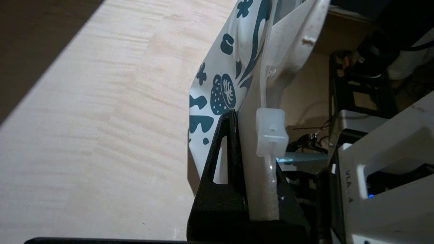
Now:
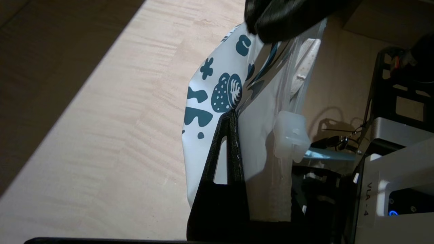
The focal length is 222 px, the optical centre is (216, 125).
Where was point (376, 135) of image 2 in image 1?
[344, 126]
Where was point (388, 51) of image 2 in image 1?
[337, 53]
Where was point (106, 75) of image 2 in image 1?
[66, 70]
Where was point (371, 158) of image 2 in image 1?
[344, 148]
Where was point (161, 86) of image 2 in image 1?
[136, 78]
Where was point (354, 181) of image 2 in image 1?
[333, 172]
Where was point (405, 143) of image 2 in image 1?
[367, 130]
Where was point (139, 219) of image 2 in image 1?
[125, 229]
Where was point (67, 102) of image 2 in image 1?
[16, 102]
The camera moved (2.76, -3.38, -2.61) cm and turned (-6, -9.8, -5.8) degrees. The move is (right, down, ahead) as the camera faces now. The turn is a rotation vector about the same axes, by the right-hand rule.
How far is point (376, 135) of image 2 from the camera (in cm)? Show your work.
Same point in image 1: (344, 126)
Lens distortion: small
Corrected for the turn = (344, 126) rotated by (6, 9.8, 5.8) degrees = (401, 118)
Shift in x = 401 - 376 = 25 px
Pixels from centre = 401 - 216 = 185 px
Depth = (focal length * move right - pixels from centre * move ahead) / shift = (222 * 2.76 - 185 * (-2.61)) / 25 = (612.72 - (-482.85)) / 25 = 1095.57 / 25 = 43.8 cm
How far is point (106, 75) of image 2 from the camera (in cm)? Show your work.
Same point in image 1: (66, 70)
Lens distortion: small
Corrected for the turn = (66, 70) rotated by (6, 9.8, 5.8) degrees = (119, 39)
Shift in y = 39 - 75 = -36 px
Pixels from centre = 39 - 125 = -86 px
Depth = (focal length * move down - pixels from centre * move ahead) / shift = (222 * (-3.38) - (-86) * (-2.61)) / (-36) = (-750.36 - 224.46) / (-36) = -974.82 / (-36) = 27.1 cm
